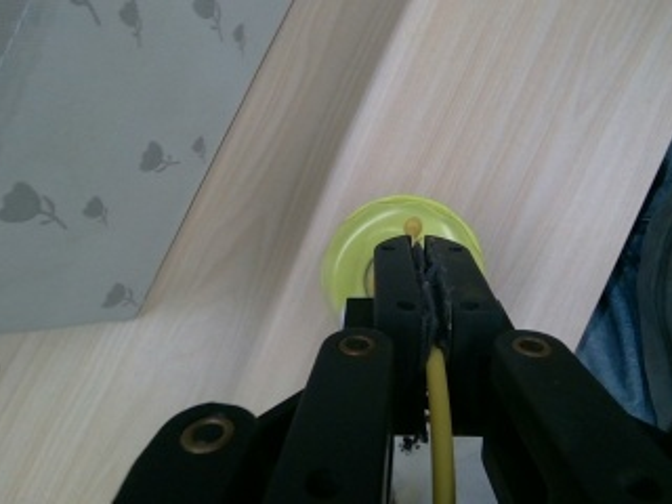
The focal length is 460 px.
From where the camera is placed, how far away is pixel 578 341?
11.72 inches

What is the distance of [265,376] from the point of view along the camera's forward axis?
1.092 ft

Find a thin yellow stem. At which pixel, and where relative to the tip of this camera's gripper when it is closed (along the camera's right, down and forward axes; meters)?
(437, 404), offset (-0.002, 0.019, -0.034)

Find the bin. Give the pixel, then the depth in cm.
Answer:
[49, 166], 21.7 cm

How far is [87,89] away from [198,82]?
0.262ft

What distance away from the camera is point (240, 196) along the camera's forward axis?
0.345 meters

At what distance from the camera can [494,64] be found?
317mm

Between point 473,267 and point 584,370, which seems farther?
point 473,267

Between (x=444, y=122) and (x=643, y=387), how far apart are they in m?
0.237

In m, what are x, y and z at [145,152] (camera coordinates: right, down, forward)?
(-0.107, -0.057, 0.269)

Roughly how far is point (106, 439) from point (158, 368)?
0.217ft

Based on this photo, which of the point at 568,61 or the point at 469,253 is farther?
the point at 568,61

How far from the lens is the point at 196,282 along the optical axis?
34.7cm

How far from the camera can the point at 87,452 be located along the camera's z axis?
0.354m

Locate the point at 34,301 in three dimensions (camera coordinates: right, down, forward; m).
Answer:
(-0.155, 0.026, 0.250)

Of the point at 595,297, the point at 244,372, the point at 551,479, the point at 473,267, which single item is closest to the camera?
the point at 551,479

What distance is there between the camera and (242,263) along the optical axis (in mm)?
341

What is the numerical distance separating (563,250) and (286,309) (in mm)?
200

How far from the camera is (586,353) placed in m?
0.320
